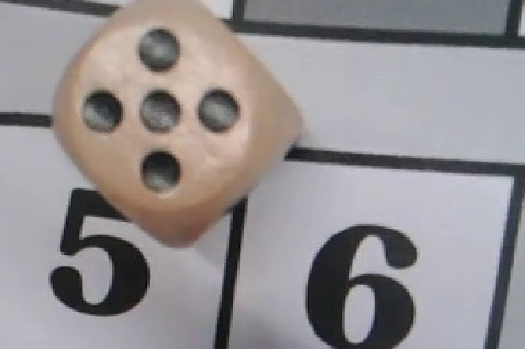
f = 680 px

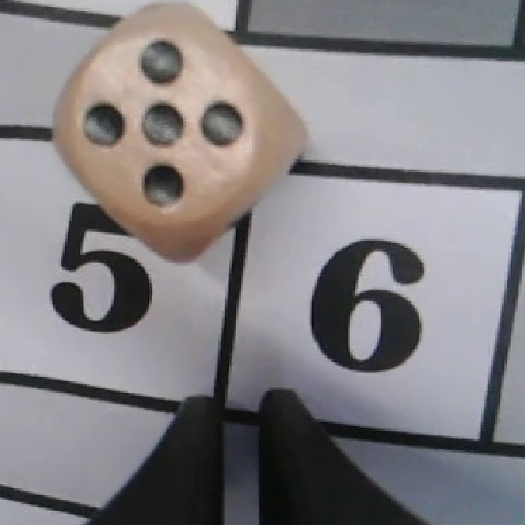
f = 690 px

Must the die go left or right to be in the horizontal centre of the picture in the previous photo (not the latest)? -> right
